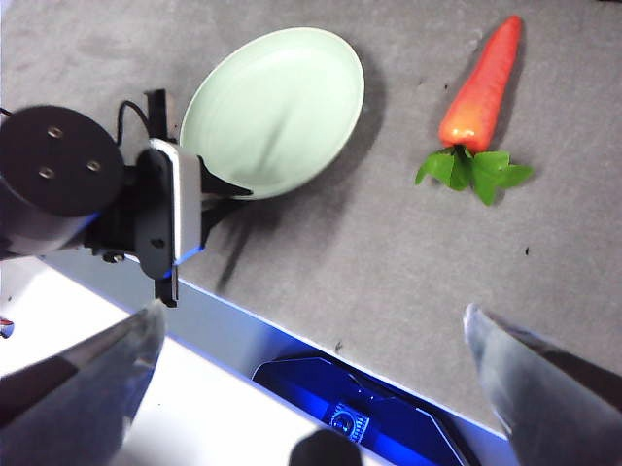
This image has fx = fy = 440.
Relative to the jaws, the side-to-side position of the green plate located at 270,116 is 5.0 centimetres to the left.
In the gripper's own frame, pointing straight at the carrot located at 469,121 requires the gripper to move up.
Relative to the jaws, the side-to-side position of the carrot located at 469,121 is 11.8 centimetres to the right.
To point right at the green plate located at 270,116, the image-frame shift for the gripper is up.
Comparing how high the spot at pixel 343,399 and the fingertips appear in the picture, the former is lower.
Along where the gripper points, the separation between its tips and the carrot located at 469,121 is 23.3 centimetres.
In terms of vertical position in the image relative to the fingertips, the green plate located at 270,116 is further up.
